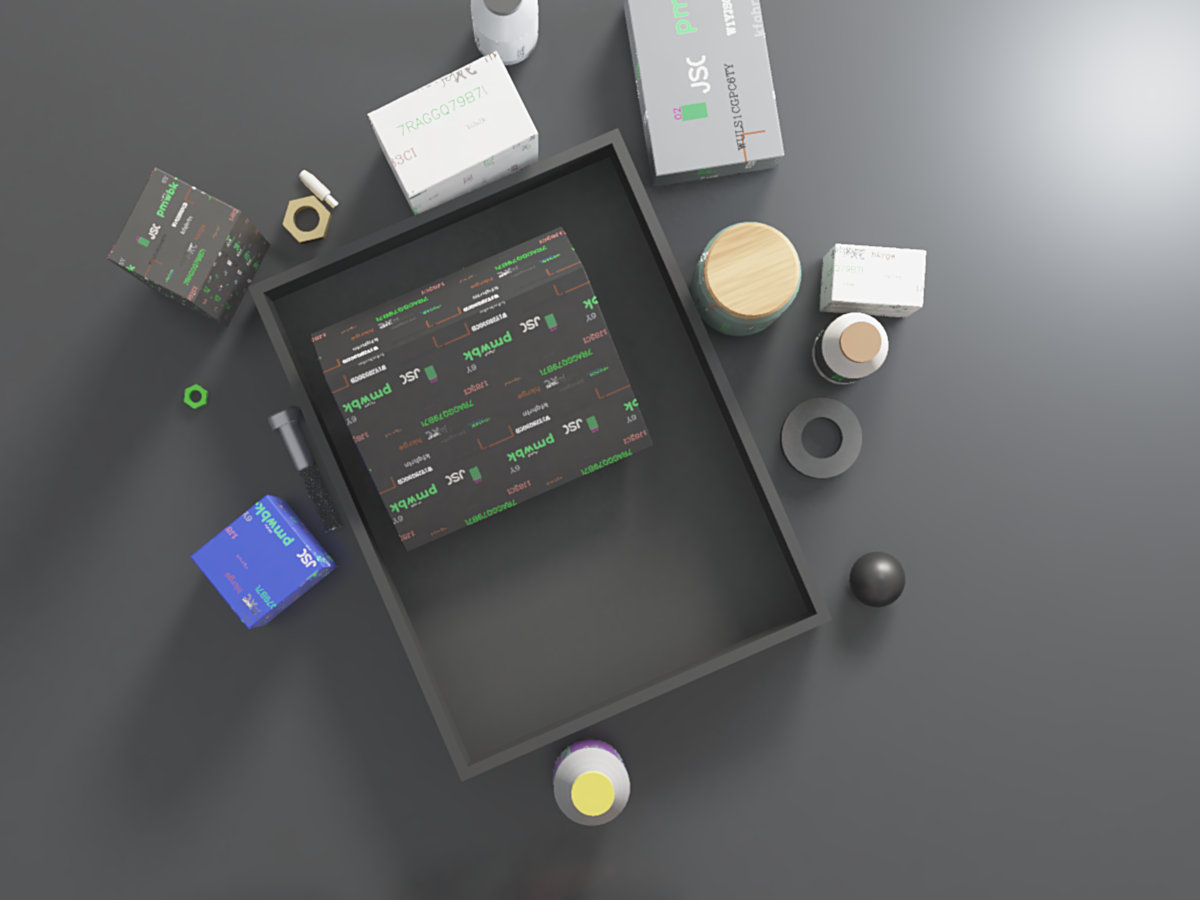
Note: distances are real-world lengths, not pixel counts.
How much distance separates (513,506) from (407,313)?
0.20 m

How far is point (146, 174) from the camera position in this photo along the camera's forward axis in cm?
210.5

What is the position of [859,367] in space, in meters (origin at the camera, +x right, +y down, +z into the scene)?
(0.191, -0.061, 2.011)

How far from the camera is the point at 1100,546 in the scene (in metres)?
2.11

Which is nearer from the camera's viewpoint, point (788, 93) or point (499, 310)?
point (499, 310)

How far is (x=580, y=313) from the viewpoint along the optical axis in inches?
77.74

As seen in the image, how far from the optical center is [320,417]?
6.796 feet

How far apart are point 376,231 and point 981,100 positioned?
48.1 centimetres

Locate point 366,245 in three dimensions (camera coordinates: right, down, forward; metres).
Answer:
(-0.174, -0.152, 2.032)

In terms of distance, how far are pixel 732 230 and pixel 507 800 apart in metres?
0.47

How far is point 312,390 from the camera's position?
2099 mm

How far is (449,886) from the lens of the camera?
2090 millimetres

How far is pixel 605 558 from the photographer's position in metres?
2.10

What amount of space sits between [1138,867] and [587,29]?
2.542 ft

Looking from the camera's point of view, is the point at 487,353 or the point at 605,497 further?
the point at 605,497

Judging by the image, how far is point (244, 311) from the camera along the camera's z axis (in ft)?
6.90
